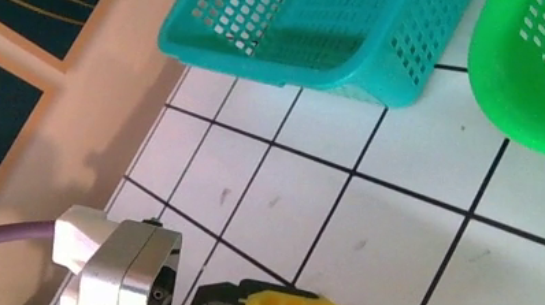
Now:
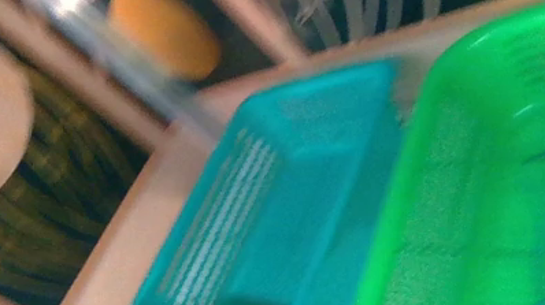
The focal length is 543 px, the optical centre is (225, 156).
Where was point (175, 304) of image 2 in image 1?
[214, 31]
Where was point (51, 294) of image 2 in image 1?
[65, 24]
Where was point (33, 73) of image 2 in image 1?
out of view
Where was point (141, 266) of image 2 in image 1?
[171, 2]
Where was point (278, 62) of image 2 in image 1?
out of view
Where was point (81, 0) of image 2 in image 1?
out of view
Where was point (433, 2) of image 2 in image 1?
out of view
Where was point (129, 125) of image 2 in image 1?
out of view
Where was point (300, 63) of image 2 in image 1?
out of view
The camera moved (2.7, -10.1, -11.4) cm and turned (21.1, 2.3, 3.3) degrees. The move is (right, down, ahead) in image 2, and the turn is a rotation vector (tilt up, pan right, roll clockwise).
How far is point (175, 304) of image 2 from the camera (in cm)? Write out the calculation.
In image 1: (214, 31)
Lens distortion: small
With the camera's turn undone = (214, 31) rotated by (-21.1, -2.3, -3.3) degrees = (191, 235)
Disparity in y = 235 - 304 = -69 px
Pixels from centre = 235 - 156 = 79 px
Depth = (focal length * move down - pixels from centre * move ahead) / disparity = (543 * (-10.1) - 79 * (-11.4)) / (-69) = (-5484.3 - (-900.6)) / (-69) = -4583.7 / (-69) = 66.4 cm
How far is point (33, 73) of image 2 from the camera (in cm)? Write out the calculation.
In image 1: out of view, so can't triangulate
Depth ~ 77.6 cm
